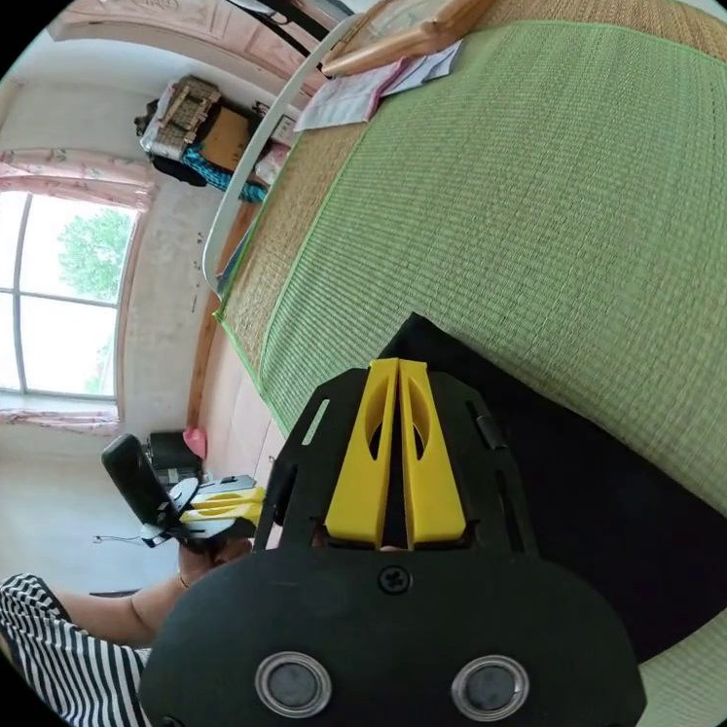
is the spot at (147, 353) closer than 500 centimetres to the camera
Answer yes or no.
yes
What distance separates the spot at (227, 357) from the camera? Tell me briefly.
About 335.9 centimetres from the camera.
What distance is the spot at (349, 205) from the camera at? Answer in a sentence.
That's 49.2 centimetres.
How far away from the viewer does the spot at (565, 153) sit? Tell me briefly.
About 22.0 centimetres from the camera.
